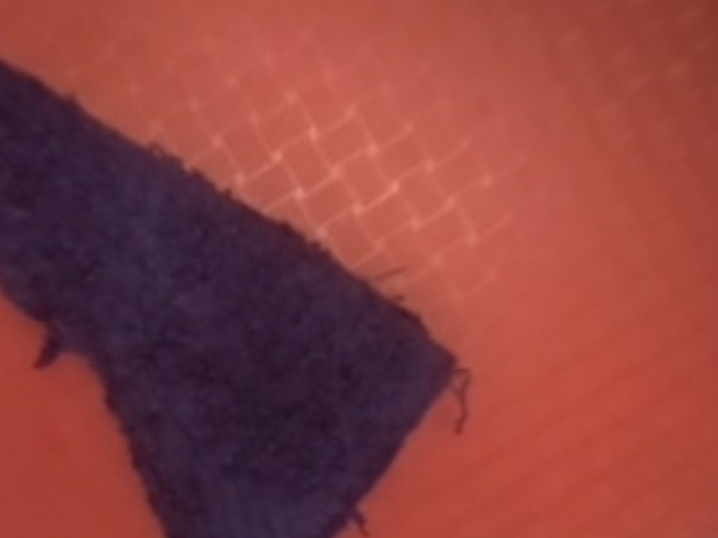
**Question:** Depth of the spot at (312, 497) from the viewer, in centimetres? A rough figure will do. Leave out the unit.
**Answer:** 16

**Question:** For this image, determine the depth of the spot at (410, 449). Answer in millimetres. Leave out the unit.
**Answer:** 175

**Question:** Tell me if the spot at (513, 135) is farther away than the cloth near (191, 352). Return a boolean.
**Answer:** True

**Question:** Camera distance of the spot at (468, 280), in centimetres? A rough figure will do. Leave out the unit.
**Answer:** 18

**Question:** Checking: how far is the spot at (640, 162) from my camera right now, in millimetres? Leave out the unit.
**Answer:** 181

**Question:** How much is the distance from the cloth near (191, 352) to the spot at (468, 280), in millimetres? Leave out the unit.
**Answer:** 59

